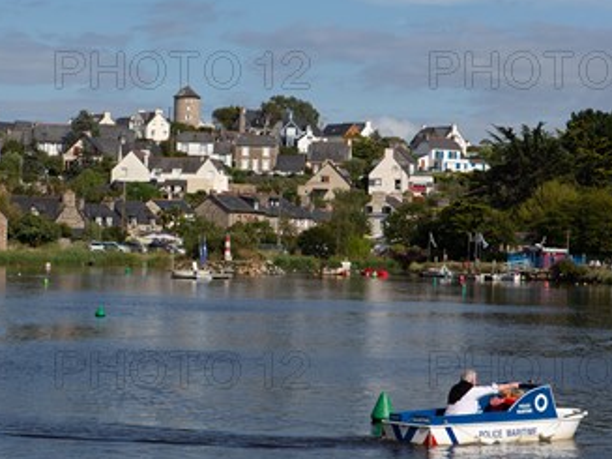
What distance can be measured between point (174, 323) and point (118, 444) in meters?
38.6

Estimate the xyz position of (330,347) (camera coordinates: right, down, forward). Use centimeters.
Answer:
(97, 473, 5956)

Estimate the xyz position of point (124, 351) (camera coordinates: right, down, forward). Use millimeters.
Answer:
(-6735, 4515, 54863)

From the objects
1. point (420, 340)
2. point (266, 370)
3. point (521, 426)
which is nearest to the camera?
point (521, 426)

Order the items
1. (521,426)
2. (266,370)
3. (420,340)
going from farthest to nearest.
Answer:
(420,340)
(266,370)
(521,426)

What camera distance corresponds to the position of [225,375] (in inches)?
1863

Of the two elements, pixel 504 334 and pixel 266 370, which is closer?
pixel 266 370

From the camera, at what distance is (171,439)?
33.2 m

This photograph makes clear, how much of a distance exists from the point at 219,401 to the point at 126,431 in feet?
21.8

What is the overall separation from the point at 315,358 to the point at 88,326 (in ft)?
50.2

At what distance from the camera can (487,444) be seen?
33100 millimetres

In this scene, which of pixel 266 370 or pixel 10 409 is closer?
pixel 10 409

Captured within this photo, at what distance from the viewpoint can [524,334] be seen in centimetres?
7125

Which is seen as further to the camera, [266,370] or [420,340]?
[420,340]

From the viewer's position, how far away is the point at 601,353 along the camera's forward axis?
202ft

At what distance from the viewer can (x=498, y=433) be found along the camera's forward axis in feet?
109

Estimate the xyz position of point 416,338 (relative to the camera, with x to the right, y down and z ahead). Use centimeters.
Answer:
(489, 481, 6606)

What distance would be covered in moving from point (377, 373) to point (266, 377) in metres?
4.24

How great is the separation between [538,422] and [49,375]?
1746 cm

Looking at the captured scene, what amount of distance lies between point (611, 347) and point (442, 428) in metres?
33.9

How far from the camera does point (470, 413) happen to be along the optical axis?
32.8 m

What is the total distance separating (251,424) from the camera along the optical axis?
36110 mm

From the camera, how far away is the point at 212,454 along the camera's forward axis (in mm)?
31571
